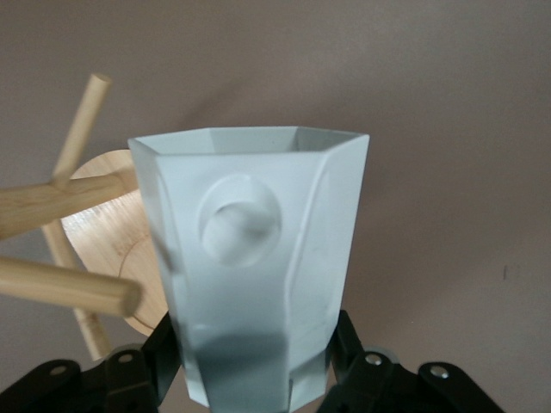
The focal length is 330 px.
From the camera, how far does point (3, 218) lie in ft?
0.504

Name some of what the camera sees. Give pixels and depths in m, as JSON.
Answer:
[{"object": "rack pegs", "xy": [65, 288], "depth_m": 0.083}, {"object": "cup", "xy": [254, 267], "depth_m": 0.112}]

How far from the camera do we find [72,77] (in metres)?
0.322

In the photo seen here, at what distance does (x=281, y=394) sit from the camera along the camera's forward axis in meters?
0.136

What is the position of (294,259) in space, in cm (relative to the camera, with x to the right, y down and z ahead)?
(0.6, 1.7, 11.4)

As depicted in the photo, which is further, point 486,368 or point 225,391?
point 486,368

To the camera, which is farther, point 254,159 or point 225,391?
point 225,391

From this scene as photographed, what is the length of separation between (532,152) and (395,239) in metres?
0.214

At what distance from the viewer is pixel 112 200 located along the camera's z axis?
33.4cm

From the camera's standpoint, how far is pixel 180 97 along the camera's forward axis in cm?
34.2

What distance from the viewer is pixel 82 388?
0.104 meters

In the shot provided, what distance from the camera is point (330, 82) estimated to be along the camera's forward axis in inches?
14.45

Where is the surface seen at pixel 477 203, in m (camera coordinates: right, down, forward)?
(0.253, -0.009, 0.422)

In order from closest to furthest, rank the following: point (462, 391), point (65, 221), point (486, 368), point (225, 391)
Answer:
point (462, 391)
point (225, 391)
point (65, 221)
point (486, 368)

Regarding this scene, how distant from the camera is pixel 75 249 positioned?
335mm

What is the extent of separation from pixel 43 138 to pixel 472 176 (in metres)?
0.483

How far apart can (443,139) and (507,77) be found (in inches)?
4.39

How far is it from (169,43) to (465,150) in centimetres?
36.0
